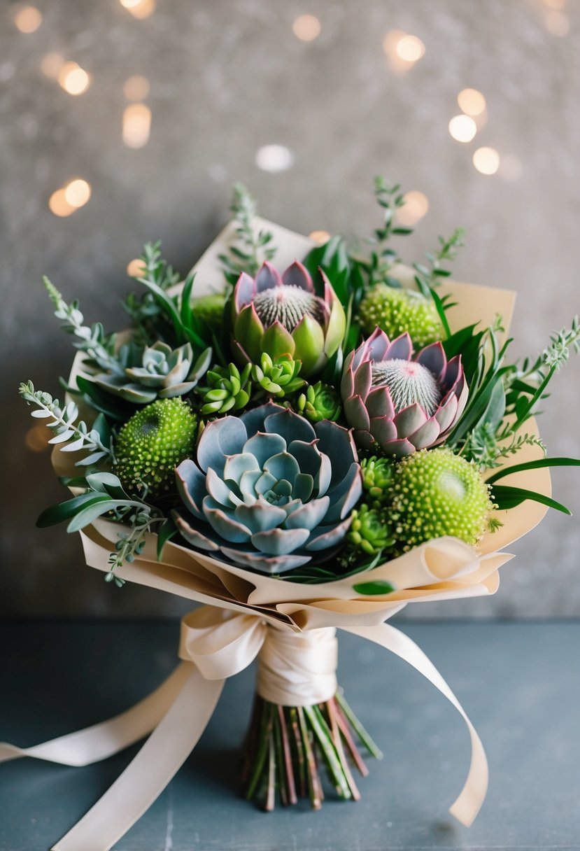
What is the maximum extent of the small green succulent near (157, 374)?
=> Around 8.2 centimeters, longest side.
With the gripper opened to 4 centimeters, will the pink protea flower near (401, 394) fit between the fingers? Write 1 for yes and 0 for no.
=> 0
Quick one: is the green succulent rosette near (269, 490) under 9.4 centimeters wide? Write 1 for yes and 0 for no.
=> 0
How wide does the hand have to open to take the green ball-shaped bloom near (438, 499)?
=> roughly 6.5 centimeters
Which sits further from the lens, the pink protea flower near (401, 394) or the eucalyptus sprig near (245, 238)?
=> It would be the eucalyptus sprig.
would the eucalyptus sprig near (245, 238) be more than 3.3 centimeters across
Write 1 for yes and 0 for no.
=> 1
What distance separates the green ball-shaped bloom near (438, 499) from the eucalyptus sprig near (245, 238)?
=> They're about 32.7 centimeters apart.
